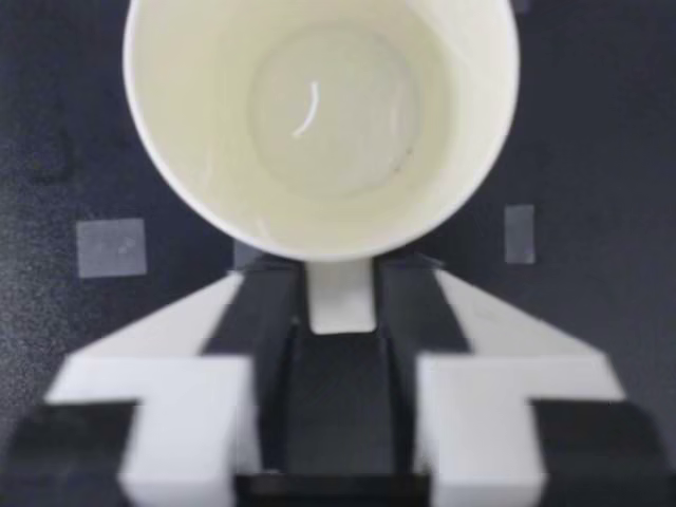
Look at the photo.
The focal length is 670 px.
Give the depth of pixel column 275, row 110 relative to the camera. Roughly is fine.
Approximately 21 centimetres

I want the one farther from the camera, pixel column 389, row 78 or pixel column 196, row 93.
Pixel column 389, row 78

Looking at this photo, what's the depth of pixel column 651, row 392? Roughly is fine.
Approximately 22 centimetres

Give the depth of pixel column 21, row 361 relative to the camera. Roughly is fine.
Approximately 23 centimetres

